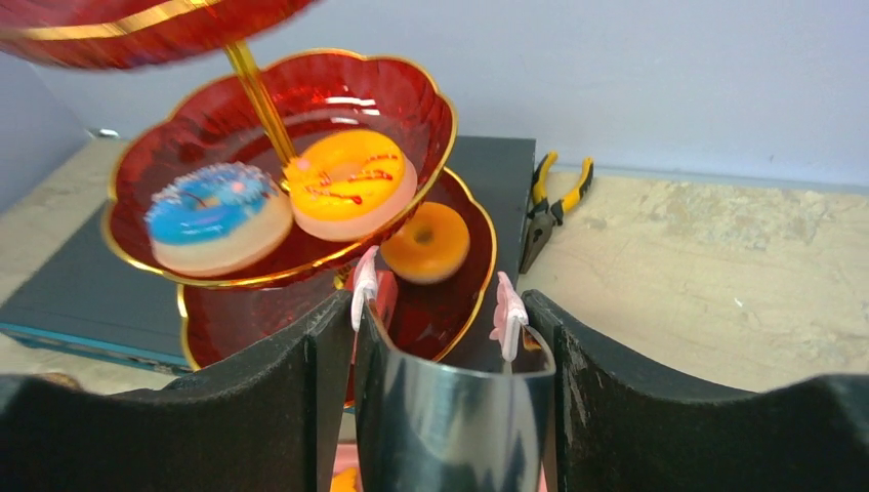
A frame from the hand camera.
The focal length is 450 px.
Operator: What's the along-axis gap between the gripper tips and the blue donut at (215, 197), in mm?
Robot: Around 76 mm
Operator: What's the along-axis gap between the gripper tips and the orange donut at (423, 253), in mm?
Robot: Around 117 mm
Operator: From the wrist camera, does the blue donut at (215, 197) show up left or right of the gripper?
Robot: Left
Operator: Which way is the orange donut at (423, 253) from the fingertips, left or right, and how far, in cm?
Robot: 1.2 cm to the left
